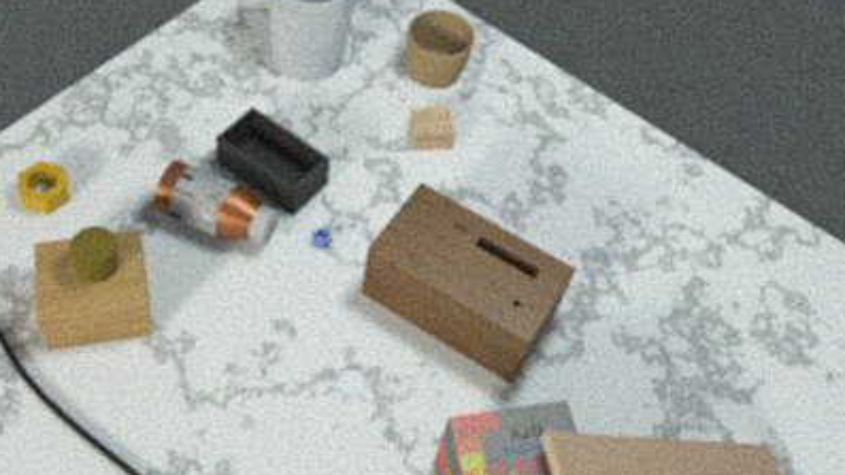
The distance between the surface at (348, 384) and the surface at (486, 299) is 4.9 in.
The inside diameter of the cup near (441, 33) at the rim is 2.4 in.
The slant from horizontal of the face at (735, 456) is 25 degrees.
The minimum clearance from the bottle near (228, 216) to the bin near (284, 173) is 0.7 in.
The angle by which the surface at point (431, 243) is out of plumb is 90 degrees.
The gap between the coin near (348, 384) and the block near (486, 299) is 2.4 in.
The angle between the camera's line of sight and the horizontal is 55 degrees.
